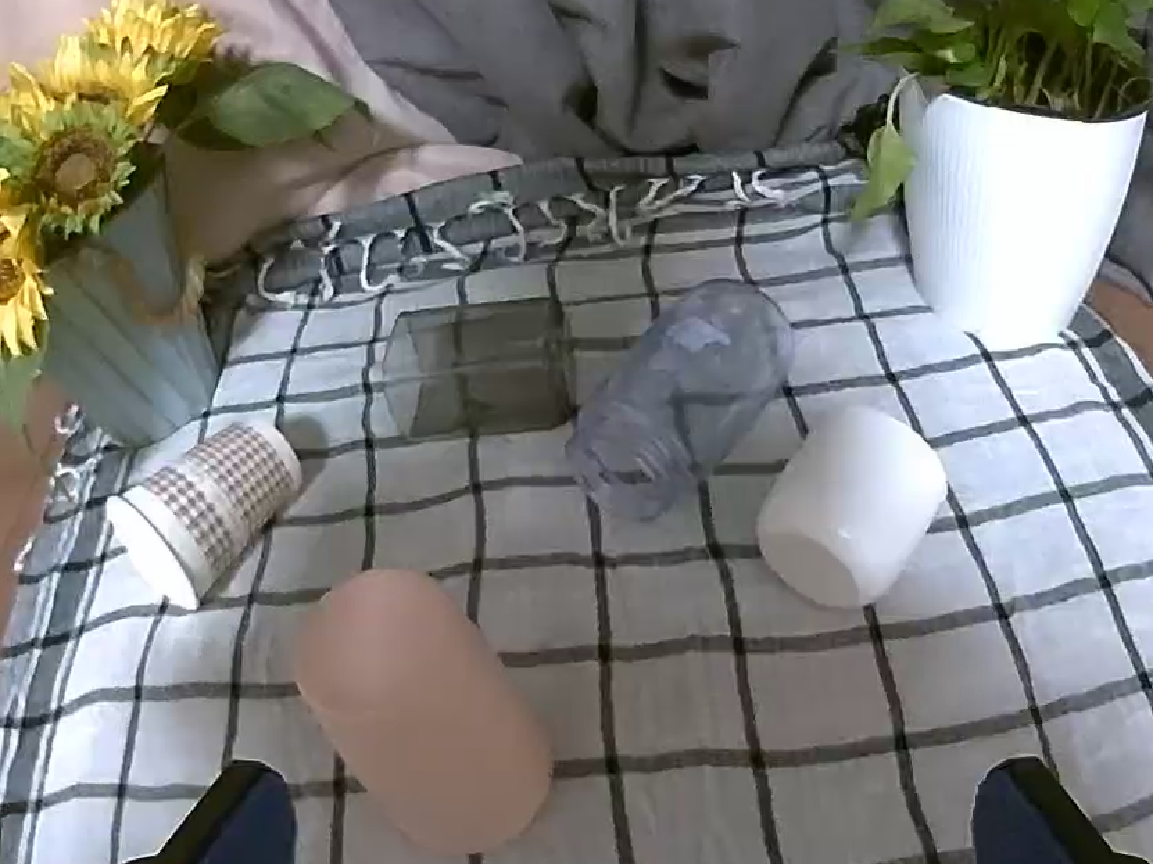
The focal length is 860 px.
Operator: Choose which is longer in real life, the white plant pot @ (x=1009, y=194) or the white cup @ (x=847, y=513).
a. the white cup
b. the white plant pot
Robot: b.
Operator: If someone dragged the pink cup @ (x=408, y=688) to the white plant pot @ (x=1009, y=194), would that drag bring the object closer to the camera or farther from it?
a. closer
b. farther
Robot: b.
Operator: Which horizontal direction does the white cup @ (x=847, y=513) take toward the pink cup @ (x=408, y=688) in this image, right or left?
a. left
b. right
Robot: a.
